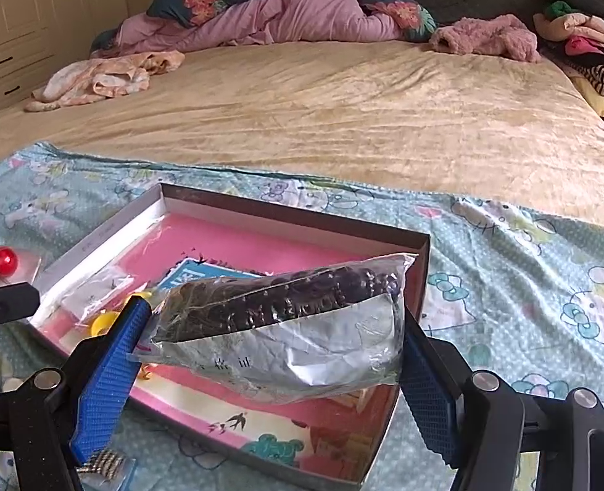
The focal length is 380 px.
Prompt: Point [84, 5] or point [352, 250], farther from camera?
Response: Between point [84, 5] and point [352, 250], the more distant from the lens is point [84, 5].

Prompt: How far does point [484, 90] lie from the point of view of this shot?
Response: In camera coordinates, point [484, 90] has a depth of 79.3 centimeters.

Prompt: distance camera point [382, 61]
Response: Point [382, 61] sits 99.4 centimeters from the camera.

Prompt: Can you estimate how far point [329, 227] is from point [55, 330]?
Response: The real-world distance between point [55, 330] and point [329, 227] is approximately 27.1 centimeters.

